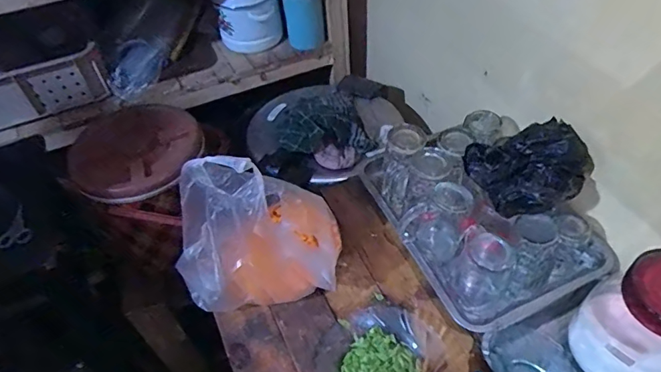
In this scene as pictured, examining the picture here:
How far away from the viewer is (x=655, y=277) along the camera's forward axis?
0.529m

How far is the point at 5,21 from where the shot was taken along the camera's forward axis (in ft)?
3.588

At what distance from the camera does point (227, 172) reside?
65.7 cm

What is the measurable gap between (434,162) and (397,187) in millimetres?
87

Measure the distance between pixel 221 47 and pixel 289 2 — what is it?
9.68 inches

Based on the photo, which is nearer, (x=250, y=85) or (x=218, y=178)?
(x=218, y=178)

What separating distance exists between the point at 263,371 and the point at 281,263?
0.530ft

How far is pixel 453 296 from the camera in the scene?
2.441ft

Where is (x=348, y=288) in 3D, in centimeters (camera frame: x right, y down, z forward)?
(3.0, 16.9, 75.9)

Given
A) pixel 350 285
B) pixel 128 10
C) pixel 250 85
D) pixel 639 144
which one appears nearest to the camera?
pixel 639 144

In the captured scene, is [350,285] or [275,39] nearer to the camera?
[350,285]

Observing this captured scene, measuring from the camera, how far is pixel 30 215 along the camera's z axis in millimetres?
961

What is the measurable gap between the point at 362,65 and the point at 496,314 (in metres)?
0.889

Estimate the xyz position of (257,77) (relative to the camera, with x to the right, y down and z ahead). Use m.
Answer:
(-0.203, -0.301, 1.277)

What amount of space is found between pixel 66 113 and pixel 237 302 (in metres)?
0.916

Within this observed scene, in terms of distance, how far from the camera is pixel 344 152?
38.53 inches

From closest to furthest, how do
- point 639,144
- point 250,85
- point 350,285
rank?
point 639,144
point 350,285
point 250,85

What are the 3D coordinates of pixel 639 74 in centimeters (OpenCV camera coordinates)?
(41.2, -14.8, 61.5)

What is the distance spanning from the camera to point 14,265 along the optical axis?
990mm

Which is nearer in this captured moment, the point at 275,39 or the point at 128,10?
the point at 128,10

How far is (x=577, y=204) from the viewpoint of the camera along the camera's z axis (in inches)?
29.90

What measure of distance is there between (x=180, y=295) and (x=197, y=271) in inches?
21.96

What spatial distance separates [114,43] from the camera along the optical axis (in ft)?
3.949
